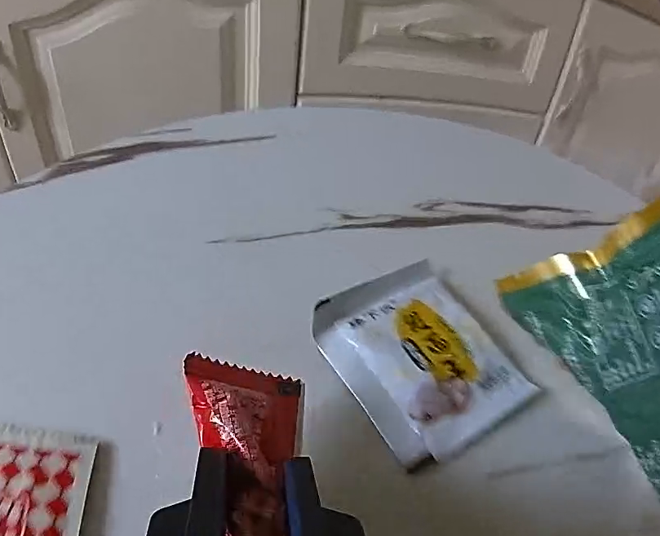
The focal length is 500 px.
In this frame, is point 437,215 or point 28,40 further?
point 28,40

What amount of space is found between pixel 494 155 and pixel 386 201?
0.088 meters

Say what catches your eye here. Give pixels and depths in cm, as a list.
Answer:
- yellow label [423, 360]: 16.8 cm
- counter stand cream cabinets [129, 46]: 54.6 cm
- red wrapper [245, 422]: 13.1 cm
- round marbled counter [104, 291]: 17.2 cm

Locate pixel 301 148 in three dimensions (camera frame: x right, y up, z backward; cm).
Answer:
(-1.3, 5.8, -25.1)

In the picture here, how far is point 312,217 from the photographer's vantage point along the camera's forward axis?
214 mm

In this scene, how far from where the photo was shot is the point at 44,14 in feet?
1.583

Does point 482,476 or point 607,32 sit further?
point 607,32

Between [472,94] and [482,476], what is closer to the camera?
[482,476]

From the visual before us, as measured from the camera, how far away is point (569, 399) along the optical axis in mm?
167

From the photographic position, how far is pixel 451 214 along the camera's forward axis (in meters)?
0.230

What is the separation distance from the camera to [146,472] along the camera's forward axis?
0.422 ft

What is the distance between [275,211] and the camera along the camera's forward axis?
8.42 inches

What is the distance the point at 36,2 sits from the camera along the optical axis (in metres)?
0.468

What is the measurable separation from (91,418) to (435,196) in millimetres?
173

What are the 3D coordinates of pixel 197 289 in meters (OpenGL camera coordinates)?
(-0.046, -0.007, -0.179)

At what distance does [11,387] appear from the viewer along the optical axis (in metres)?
0.140

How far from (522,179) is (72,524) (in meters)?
0.254

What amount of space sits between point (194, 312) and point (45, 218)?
0.087 m
